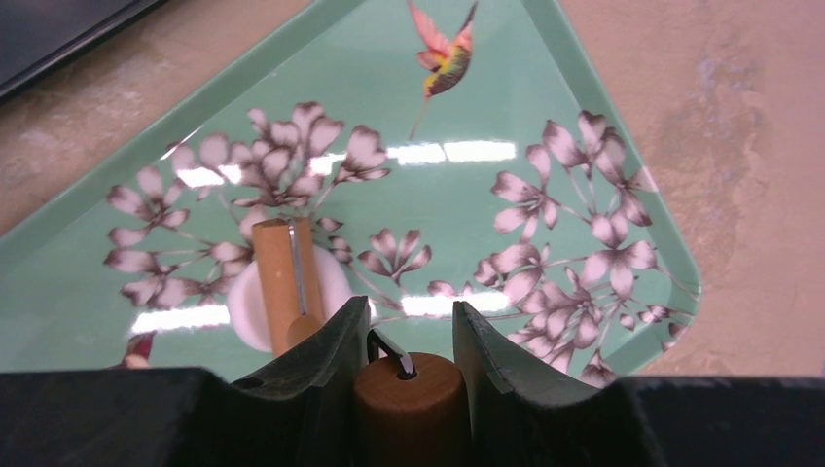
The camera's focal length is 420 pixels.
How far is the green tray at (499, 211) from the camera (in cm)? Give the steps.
True span ≈ 34.4 cm
Edges: (77, 183), (658, 194)
Apparent span = √((658 - 77)² + (194 - 183)²) = 581 px
Depth = focal length × true span / apparent span = 420 × 34.4 / 581 = 24.9 cm
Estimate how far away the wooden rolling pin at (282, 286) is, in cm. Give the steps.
True span ≈ 3.0 cm
Edges: (262, 289), (318, 281)
Apparent span = √((318 - 262)² + (289 - 281)²) = 57 px
Depth = focal length × true span / apparent span = 420 × 3.0 / 57 = 22.1 cm
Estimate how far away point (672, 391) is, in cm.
3.3
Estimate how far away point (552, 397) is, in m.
0.066
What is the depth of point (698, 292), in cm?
29.8
